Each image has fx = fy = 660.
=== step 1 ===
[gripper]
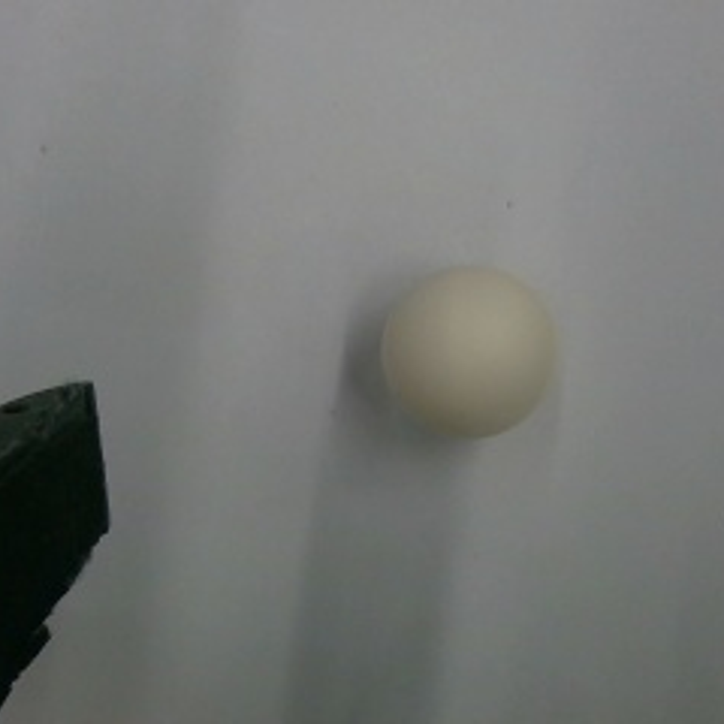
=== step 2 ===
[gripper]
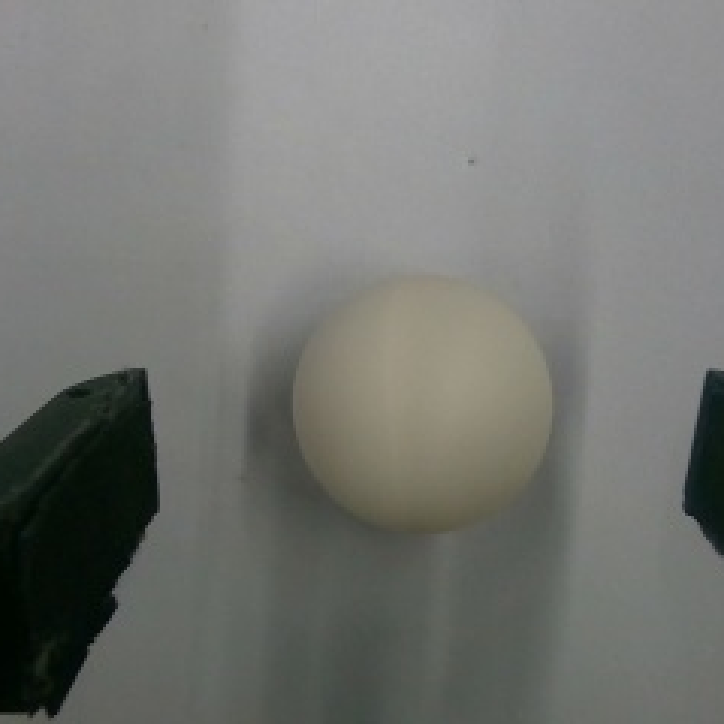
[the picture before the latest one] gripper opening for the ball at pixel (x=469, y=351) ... 39 millimetres
